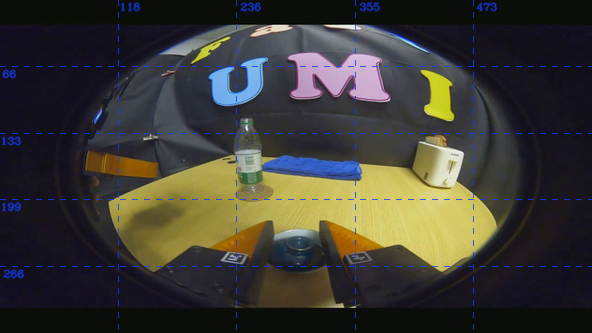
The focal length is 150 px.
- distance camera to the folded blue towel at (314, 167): 0.55 metres
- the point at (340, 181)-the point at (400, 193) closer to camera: the point at (400, 193)
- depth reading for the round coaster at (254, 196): 0.37 metres
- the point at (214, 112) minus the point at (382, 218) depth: 0.42 metres
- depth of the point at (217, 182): 0.46 metres
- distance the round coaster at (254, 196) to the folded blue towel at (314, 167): 0.27 metres
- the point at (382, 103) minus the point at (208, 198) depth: 0.07 metres
